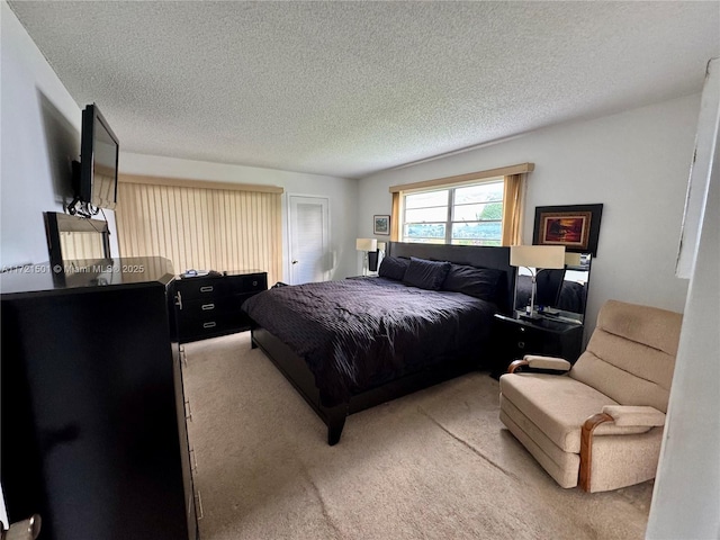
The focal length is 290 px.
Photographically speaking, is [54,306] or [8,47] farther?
[8,47]

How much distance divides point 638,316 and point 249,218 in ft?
15.2

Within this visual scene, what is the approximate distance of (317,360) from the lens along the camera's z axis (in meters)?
1.97

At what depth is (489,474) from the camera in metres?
1.73

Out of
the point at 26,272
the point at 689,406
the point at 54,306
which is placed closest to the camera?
the point at 689,406

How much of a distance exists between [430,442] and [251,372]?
184cm

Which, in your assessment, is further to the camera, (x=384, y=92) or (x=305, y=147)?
(x=305, y=147)

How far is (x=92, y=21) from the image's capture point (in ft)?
4.60

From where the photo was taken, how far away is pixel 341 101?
7.48ft

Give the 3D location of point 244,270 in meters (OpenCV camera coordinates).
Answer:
(-1.79, 0.01, 4.55)

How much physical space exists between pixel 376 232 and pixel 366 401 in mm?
3571

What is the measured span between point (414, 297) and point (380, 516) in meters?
1.99

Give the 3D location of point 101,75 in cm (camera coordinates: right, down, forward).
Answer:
(-164, -124, 187)

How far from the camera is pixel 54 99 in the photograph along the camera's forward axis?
1758 mm

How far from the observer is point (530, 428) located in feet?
5.95

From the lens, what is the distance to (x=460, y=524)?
144cm

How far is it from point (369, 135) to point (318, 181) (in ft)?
7.85

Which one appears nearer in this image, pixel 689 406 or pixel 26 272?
pixel 689 406

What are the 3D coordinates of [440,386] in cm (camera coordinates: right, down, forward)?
(74, 107, 271)

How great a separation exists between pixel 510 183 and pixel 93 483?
3.79 metres

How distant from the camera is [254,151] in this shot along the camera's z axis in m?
3.66

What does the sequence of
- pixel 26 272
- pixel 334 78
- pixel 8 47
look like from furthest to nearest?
pixel 334 78 → pixel 8 47 → pixel 26 272

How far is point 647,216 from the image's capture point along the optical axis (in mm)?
2393
